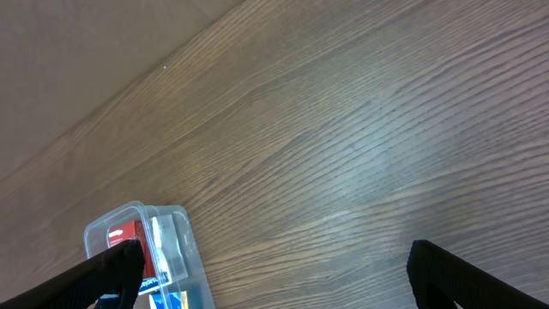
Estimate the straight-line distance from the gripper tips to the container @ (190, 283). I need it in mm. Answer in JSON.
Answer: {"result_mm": 378}
